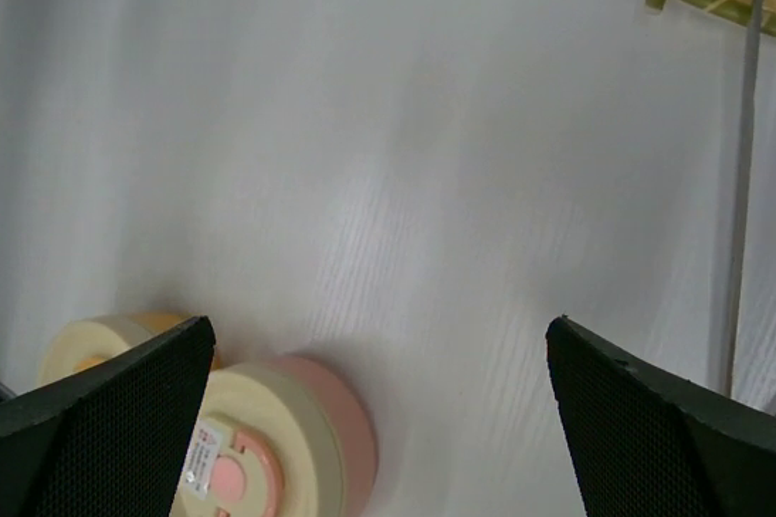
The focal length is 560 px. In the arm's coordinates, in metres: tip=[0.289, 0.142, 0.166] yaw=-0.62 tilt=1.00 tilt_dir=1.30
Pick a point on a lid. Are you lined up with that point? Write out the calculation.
Lid: pixel (256, 514)
Where the gripper would land if lowered vertically: (518, 299)
Gap right in the picture ≈ -0.120 m
Gap up in the picture ≈ -0.112 m
Picture right, in the arm's axes = (cos(yaw), sin(yaw)) = (cos(-0.62), sin(-0.62)) = (0.814, -0.581)
Picture up, in the arm's axes = (-sin(yaw), cos(yaw)) = (0.581, 0.814)
Move = gap right × picture right + gap up × picture up = -0.120 × (0.814, -0.581) + (-0.112) × (0.581, 0.814) = (-0.163, -0.021) m
Goal = tip + move = (0.289, 0.142) + (-0.163, -0.021) = (0.126, 0.121) m
Distance to move = √((-0.163)² + (-0.021)²) = 0.164 m
Lined up (within 0.02 m)? 0.164 ≥ 0.02, so no
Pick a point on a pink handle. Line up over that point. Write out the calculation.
Pink handle: pixel (246, 442)
Where the gripper would land if lowered vertically: (518, 299)
Gap right in the picture ≈ -0.127 m
Gap up in the picture ≈ -0.075 m
Picture right, in the arm's axes = (cos(yaw), sin(yaw)) = (cos(-0.62), sin(-0.62)) = (0.814, -0.581)
Picture up, in the arm's axes = (-sin(yaw), cos(yaw)) = (0.581, 0.814)
Move = gap right × picture right + gap up × picture up = -0.127 × (0.814, -0.581) + (-0.075) × (0.581, 0.814) = (-0.147, 0.013) m
Goal = tip + move = (0.289, 0.142) + (-0.147, 0.013) = (0.142, 0.155) m
Distance to move = √((-0.147)² + 0.013²) = 0.148 m
Lined up before the move (within 0.02 m)? 0.148 ≥ 0.02, so no
